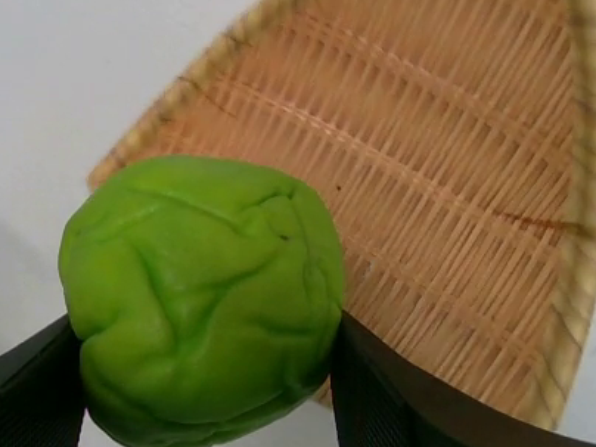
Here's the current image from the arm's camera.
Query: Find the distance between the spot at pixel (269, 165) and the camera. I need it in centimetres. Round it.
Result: 27cm
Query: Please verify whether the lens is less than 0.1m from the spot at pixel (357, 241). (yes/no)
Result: No
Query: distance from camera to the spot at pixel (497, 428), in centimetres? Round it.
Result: 8cm
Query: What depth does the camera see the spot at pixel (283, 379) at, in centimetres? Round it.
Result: 12cm
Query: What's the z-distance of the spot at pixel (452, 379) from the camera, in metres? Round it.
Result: 0.24m
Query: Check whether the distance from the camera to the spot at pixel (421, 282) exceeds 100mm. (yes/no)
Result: Yes
